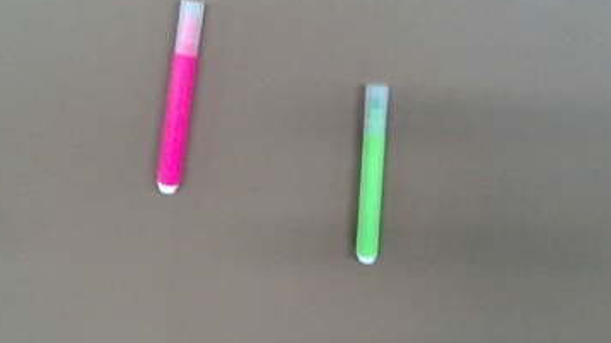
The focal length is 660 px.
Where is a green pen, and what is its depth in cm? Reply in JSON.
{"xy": [374, 139], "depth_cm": 46.5}
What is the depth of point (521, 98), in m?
0.468
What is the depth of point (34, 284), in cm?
49.2
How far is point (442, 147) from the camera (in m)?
0.476
